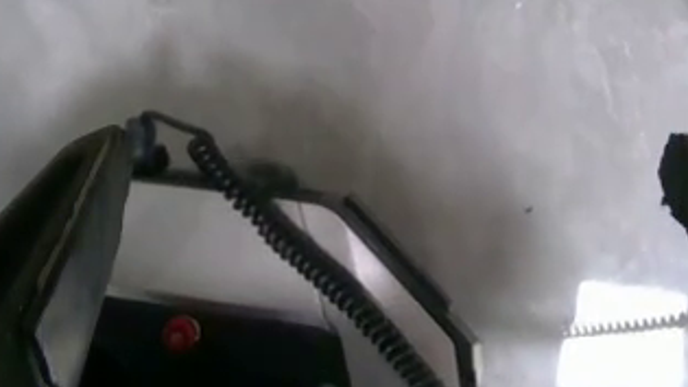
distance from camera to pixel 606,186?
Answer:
~73.0 cm
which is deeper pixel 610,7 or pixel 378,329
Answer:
Pixel 610,7
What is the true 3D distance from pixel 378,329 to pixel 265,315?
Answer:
~8.8 cm
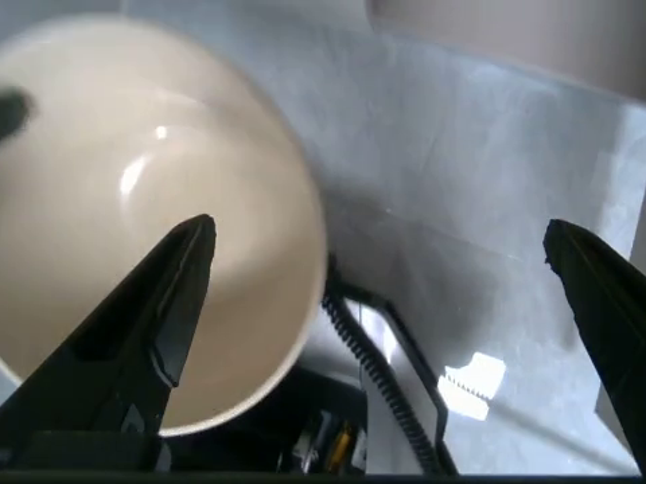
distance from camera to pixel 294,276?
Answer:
~19.3 cm
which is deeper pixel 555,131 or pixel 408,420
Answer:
Pixel 555,131
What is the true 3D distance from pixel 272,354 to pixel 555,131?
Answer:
~61.2 cm
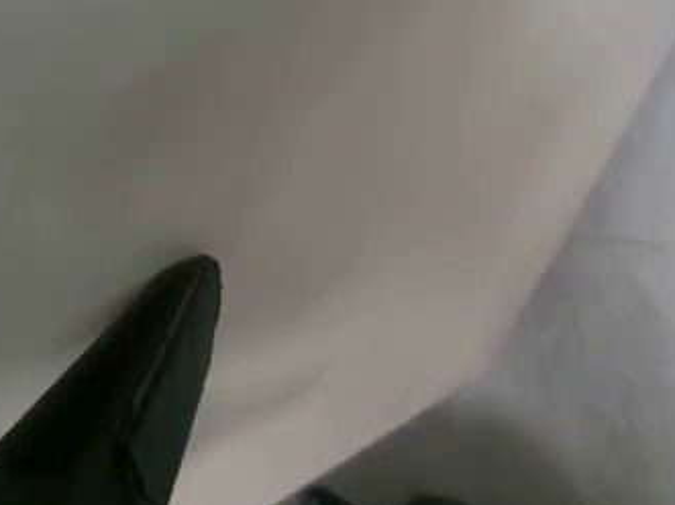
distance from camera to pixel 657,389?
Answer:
~60.5 cm
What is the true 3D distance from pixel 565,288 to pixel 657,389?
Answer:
~13.2 cm
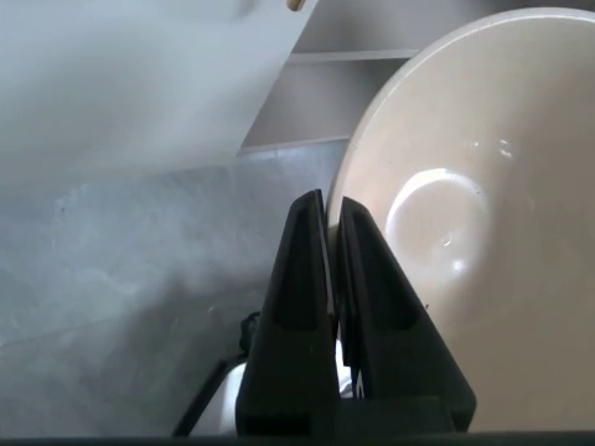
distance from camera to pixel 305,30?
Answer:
~43.5 cm
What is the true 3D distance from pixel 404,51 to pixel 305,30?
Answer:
~13.1 cm
